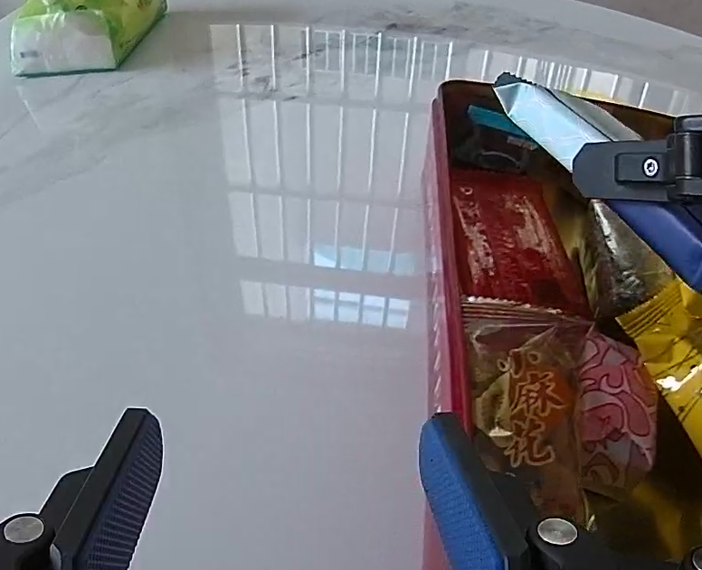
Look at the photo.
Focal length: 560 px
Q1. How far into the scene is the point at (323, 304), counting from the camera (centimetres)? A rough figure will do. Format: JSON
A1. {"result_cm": 22}

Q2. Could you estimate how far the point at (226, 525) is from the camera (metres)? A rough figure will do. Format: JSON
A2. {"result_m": 0.16}

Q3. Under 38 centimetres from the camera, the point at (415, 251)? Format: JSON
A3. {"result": true}

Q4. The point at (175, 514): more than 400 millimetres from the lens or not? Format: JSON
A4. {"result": false}

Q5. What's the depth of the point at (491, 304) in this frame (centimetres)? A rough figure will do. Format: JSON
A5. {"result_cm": 20}

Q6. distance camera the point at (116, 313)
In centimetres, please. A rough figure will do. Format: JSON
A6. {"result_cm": 21}

